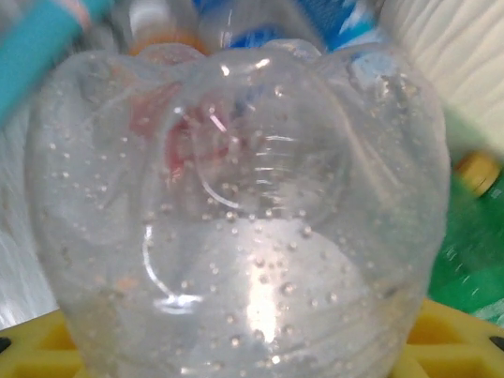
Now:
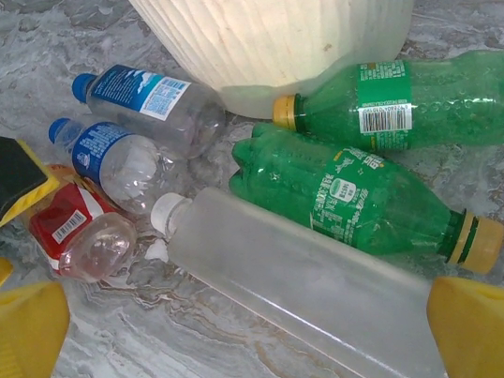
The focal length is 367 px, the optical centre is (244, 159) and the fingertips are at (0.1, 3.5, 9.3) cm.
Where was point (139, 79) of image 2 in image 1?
[345, 13]
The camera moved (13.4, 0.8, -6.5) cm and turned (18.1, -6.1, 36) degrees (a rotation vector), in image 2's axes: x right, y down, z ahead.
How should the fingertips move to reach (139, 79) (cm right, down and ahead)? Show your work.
Match in image 1: (345, 13)
Lens distortion: small
With the camera's turn undone = (345, 13) rotated by (-18.1, 6.1, -36) degrees = (309, 88)
Disparity in x = 309 - 139 = 170 px
Pixels from centre = 309 - 244 = 65 px
Depth = (focal length · move right - pixels from centre · move ahead) / disparity = (367 · 13.4 - 65 · (-6.5)) / 170 = (4917.8 - (-422.5)) / 170 = 5340.3 / 170 = 31.4 cm
Right of the camera = (x - centre x) · depth / focal length = (139 - 244) · 31.4 / 367 = -9.0 cm
Down from the camera = (y - centre y) · depth / focal length = (79 - 159) · 31.4 / 367 = -6.8 cm
Offset = (right, down, depth) - fingertips = (-9.0, -6.8, 31.4) - (0.1, 3.5, 9.3) = (-9.1, -10.3, 22.1) cm
Between the fingers? no
